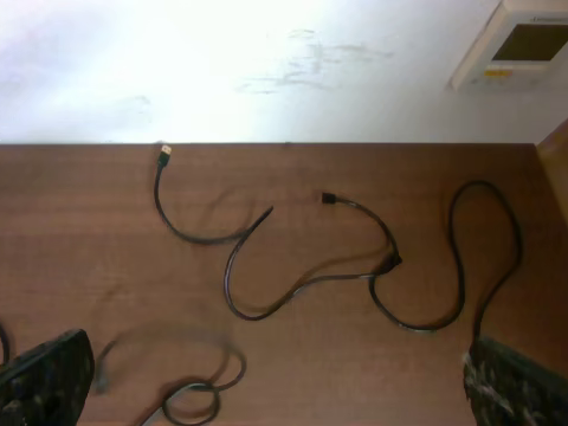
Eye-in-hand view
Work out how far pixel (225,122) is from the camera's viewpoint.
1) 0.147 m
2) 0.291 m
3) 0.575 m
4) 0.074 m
3)
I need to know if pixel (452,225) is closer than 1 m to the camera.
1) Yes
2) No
1)
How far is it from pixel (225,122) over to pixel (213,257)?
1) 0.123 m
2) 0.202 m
2)
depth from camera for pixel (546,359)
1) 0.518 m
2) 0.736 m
1)
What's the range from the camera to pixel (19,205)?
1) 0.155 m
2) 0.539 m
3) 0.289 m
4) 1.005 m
2)
